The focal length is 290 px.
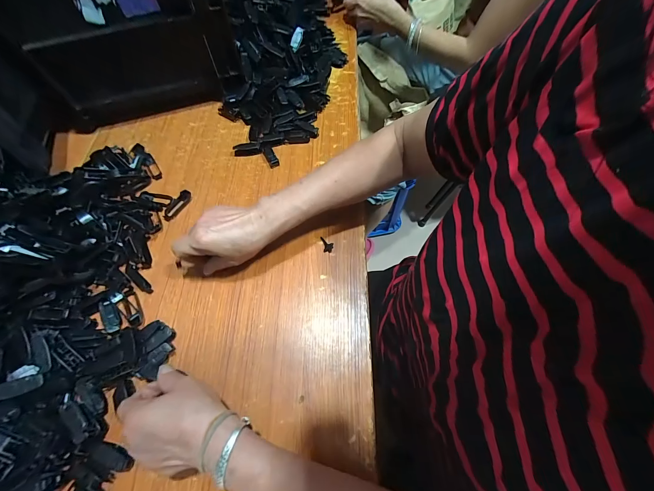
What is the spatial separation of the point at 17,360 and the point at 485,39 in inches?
36.63

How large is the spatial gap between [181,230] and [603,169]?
1.598ft

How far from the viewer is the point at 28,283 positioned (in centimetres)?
35.4

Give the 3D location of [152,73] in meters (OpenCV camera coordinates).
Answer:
(-0.298, -0.295, 0.491)

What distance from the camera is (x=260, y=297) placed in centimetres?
40.2

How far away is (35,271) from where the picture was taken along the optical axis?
0.349 meters

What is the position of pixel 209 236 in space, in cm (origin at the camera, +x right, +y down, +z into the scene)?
(-14.2, -1.1, 34.6)

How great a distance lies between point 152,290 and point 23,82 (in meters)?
0.388

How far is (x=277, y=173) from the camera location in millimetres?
498

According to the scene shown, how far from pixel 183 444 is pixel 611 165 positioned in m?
0.379

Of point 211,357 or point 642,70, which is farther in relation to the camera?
point 211,357

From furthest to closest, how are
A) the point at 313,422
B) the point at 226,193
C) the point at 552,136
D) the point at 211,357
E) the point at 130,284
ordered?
the point at 226,193 > the point at 130,284 > the point at 211,357 > the point at 313,422 > the point at 552,136

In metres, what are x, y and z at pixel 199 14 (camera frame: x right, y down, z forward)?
(-0.198, -0.360, 0.447)

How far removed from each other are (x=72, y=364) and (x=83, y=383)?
26 mm

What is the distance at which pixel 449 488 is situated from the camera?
0.276 meters

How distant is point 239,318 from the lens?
1.275ft

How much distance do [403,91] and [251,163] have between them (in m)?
0.555

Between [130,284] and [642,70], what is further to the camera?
[130,284]

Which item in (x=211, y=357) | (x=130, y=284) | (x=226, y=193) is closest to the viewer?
(x=211, y=357)

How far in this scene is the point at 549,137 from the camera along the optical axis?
0.610 feet

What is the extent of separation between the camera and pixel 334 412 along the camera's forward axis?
33.8cm

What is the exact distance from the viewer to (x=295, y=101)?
534 mm

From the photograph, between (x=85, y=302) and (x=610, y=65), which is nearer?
(x=610, y=65)
